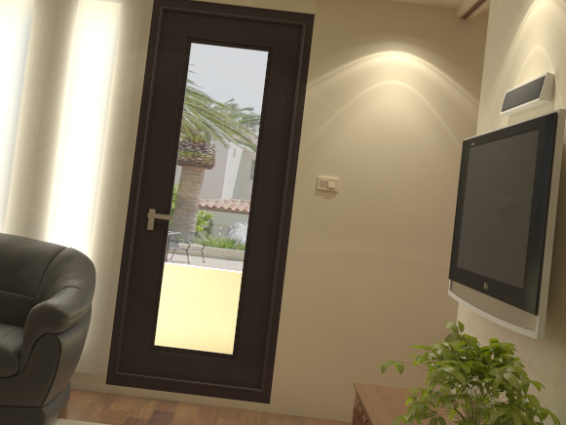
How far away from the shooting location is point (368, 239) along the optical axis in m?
5.35

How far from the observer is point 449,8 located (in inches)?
210

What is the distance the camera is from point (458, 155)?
536 cm

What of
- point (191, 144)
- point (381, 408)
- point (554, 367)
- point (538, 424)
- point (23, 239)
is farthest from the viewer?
point (191, 144)

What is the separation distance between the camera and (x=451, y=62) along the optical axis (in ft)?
17.6

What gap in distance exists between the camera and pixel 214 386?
5345mm

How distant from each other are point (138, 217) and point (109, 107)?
2.32 feet

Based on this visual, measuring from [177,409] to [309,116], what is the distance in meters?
1.93

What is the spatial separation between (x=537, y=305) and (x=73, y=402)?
3056 mm

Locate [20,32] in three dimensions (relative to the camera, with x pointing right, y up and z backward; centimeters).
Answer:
(-163, 112, -528)

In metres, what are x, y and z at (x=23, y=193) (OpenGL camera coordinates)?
(-1.60, 0.12, -5.29)

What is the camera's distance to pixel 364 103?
210 inches

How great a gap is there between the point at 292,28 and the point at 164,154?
112 cm

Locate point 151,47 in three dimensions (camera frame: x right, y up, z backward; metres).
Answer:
(-0.82, 1.03, -5.32)

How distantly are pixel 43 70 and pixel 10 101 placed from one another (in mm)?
281

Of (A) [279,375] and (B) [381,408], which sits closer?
(B) [381,408]

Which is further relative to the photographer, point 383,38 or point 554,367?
point 383,38

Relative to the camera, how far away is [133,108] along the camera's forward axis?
530cm

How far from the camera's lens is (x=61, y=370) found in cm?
437

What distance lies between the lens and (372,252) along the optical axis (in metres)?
5.36

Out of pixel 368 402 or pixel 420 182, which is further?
pixel 420 182

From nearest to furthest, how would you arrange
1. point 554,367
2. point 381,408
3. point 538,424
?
point 538,424 → point 554,367 → point 381,408

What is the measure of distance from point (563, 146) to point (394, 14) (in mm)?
2469
